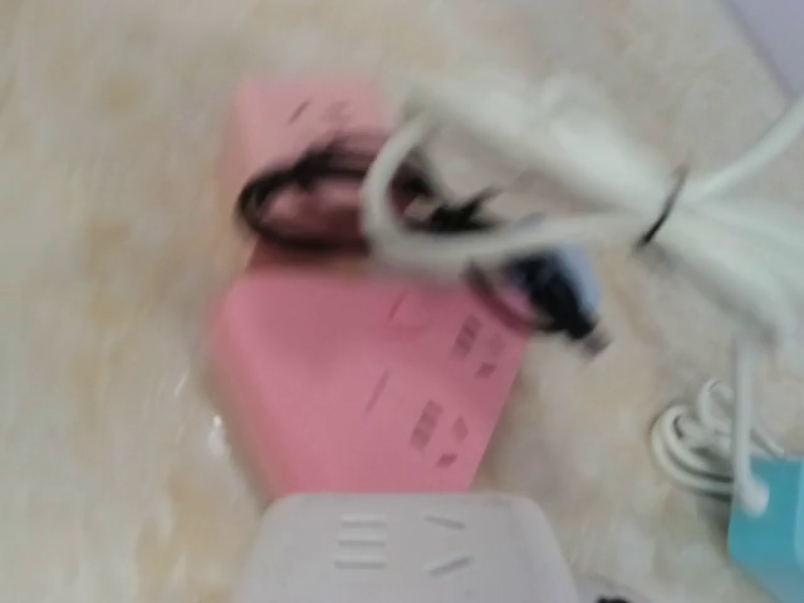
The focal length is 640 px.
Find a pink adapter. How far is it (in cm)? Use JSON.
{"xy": [364, 383], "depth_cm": 22.6}
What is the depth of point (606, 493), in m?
0.294
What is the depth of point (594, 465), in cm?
29.7
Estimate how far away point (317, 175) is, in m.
0.216
